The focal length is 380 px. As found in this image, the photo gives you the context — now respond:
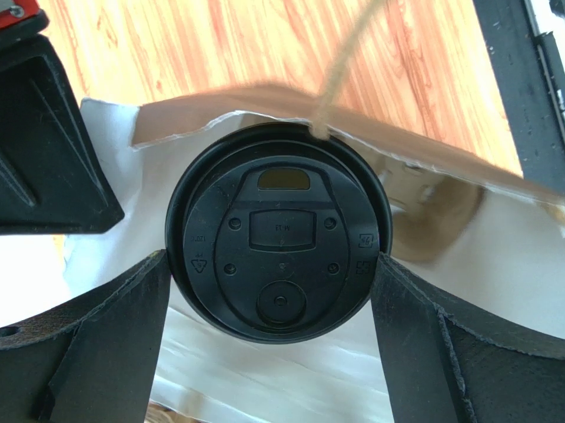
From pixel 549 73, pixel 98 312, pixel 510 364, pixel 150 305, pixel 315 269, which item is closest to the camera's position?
pixel 510 364

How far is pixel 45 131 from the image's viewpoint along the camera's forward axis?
115 millimetres

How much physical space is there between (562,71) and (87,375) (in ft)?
1.311

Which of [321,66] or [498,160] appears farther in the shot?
[321,66]

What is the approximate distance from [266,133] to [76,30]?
1.896 ft

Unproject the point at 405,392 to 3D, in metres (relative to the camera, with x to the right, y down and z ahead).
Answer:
(0.035, 0.051, 0.107)

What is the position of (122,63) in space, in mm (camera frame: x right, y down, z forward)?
(-226, -209, 534)

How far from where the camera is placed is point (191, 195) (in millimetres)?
135

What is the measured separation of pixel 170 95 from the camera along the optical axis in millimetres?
506

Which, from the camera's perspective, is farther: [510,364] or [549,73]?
[549,73]

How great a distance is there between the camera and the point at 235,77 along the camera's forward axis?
0.460 metres

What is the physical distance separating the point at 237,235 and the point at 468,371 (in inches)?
3.28

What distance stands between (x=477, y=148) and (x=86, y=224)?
0.344m

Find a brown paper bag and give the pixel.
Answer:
[441,198]

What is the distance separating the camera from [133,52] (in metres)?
0.523

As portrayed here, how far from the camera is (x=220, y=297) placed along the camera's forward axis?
0.460ft

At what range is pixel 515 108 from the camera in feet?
1.129

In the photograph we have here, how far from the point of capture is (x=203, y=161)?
0.135 m
